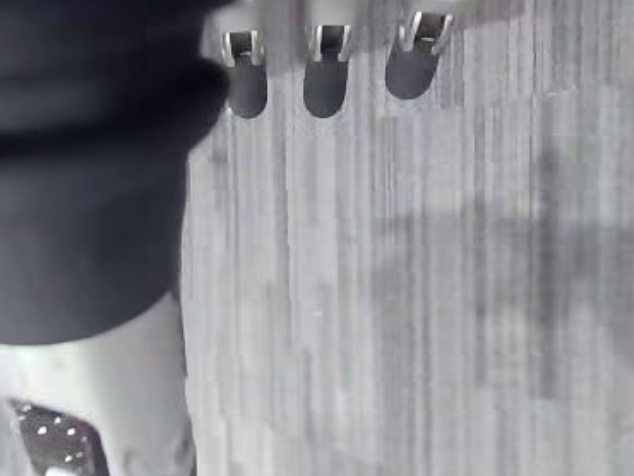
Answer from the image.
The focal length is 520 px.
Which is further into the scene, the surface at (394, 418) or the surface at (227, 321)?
The surface at (227, 321)

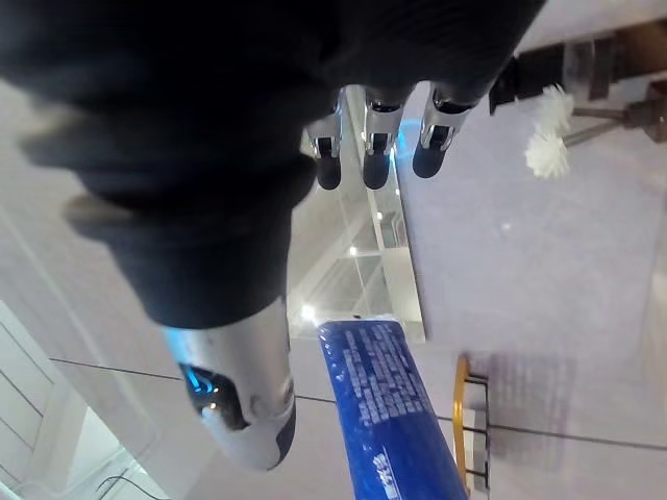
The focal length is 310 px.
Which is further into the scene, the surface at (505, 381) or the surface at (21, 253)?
The surface at (21, 253)

